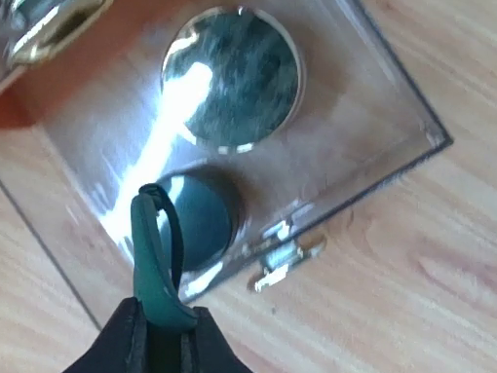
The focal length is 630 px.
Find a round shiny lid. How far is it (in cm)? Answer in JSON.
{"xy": [234, 75], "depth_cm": 24.6}
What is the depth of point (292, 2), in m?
0.283
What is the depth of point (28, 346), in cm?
36.2
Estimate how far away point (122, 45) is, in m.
0.310
